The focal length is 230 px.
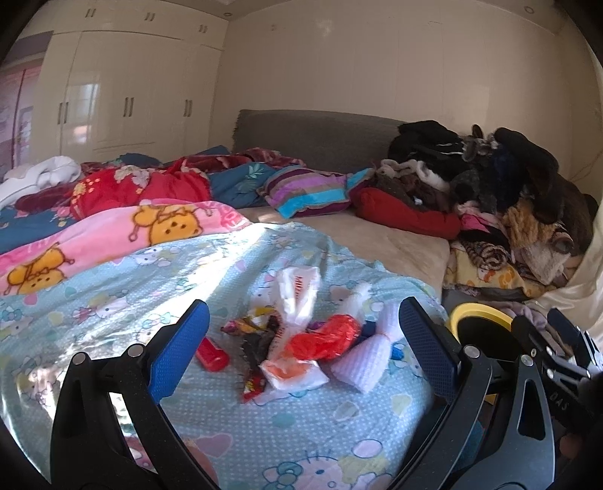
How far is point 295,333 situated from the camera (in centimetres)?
26.2

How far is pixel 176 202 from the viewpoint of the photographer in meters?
0.578

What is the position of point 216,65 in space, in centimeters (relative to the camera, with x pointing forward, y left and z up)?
(228.1, 113.1, 233.2)

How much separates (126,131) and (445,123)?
9.816ft

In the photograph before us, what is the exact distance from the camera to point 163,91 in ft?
6.230

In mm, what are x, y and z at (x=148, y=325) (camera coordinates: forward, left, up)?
(274, 228, -127)

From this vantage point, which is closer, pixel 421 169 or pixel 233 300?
pixel 233 300

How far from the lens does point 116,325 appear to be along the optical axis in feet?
0.825

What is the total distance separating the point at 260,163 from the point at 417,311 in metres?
1.056

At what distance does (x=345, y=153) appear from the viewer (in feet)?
5.302

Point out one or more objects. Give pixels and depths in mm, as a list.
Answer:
- trash (297,339): 202 mm
- bed (226,422): 179 mm

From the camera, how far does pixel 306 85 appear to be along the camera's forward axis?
1.855 m

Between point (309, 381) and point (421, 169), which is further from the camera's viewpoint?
point (421, 169)

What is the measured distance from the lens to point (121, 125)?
165.4 cm

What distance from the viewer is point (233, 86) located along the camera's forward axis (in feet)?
7.543

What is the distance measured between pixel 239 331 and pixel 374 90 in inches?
78.31

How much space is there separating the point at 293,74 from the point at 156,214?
2.137m

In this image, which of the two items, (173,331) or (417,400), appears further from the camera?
(417,400)
